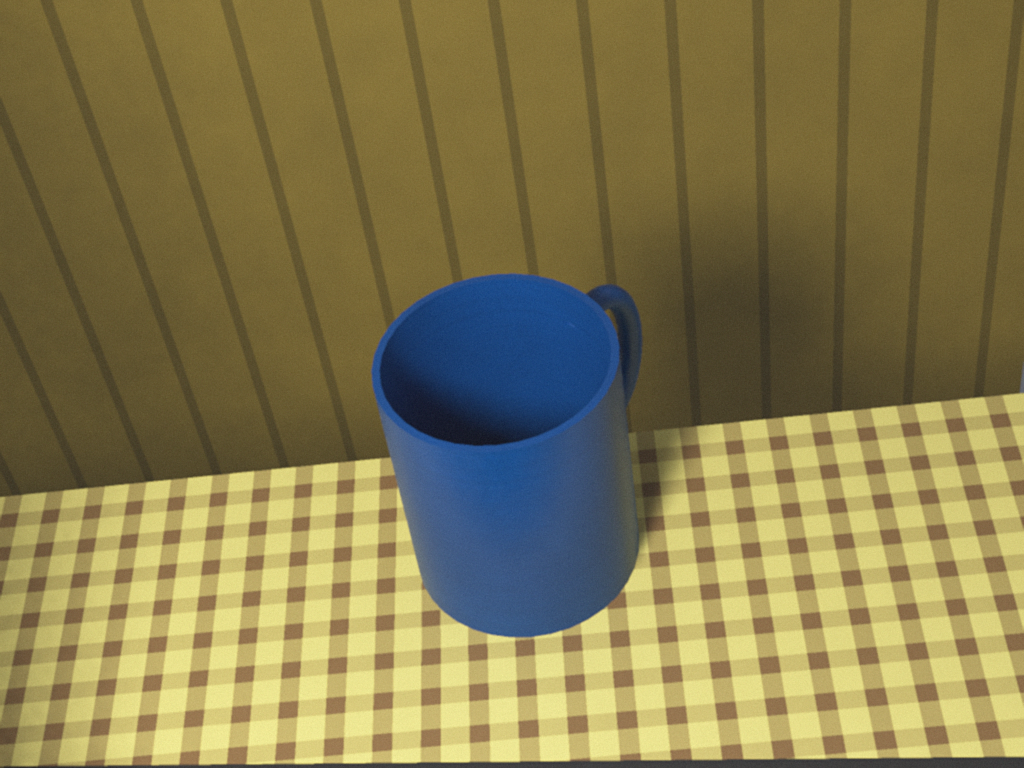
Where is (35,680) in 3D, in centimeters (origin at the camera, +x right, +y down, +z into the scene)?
(-19.1, 11.9, 71.0)

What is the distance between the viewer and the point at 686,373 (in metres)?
1.201

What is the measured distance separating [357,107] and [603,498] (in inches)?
17.43

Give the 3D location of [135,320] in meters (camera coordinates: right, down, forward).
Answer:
(-0.244, -0.041, 1.150)

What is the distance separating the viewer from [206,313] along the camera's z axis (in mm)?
1148

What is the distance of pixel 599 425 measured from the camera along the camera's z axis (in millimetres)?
635

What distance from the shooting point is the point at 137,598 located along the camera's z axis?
0.733 m

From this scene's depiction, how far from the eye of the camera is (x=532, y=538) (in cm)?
65.3

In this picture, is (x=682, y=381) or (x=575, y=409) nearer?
(x=575, y=409)

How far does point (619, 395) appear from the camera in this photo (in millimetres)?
647

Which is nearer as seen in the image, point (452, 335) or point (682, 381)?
point (452, 335)

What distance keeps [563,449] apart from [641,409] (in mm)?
604

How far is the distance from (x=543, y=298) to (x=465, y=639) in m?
0.138

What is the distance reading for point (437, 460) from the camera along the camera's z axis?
0.628 meters

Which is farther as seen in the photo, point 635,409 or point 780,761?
point 635,409

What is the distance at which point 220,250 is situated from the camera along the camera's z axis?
3.639ft

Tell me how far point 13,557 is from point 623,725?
0.276 m
